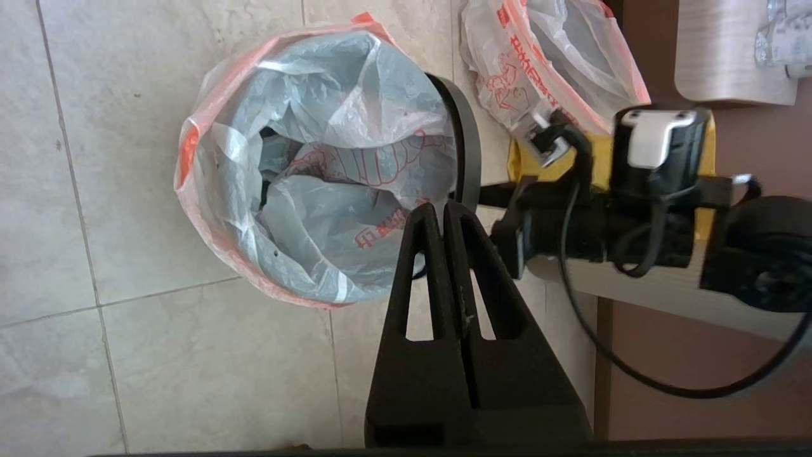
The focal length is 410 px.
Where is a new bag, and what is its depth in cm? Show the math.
Pixel: (330, 126)
Opposite edges: (218, 257), (421, 69)
Size in pixels = sqrt((421 - 218)^2 + (257 - 69)^2) = 277 px
Real size: about 25.0 cm
Depth = focal length * real size / size in pixels = 410 * 25.0 / 277 = 37.0 cm
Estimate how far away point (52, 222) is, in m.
0.47
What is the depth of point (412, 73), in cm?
39.1
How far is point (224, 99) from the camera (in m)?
0.30
